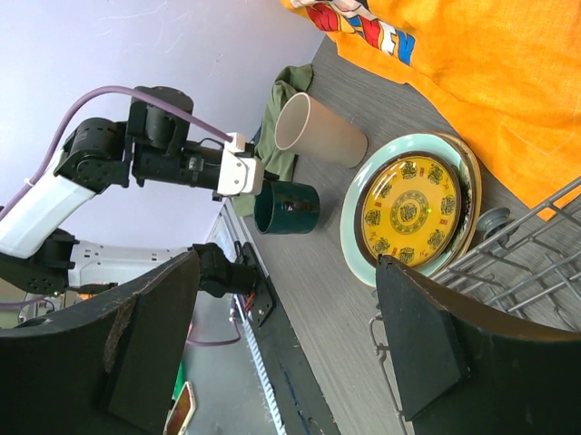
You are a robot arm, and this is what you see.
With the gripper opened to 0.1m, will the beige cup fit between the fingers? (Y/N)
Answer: Y
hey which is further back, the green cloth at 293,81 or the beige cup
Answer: The green cloth
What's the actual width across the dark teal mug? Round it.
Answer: 0.10m
